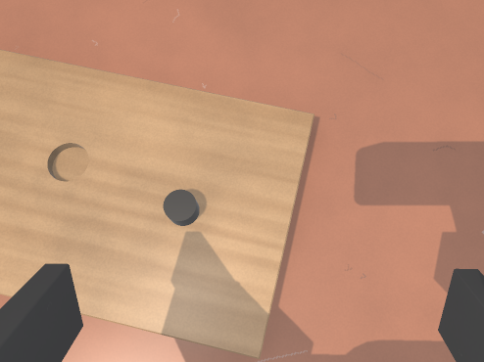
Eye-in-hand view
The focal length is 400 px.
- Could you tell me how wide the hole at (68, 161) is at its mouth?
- 1.7 cm
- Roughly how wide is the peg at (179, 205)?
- 1.3 cm
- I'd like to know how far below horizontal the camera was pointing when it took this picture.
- 70°
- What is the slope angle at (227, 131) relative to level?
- 0°
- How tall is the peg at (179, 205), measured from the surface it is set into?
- 0.8 cm
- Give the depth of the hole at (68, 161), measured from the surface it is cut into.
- 0.4 cm
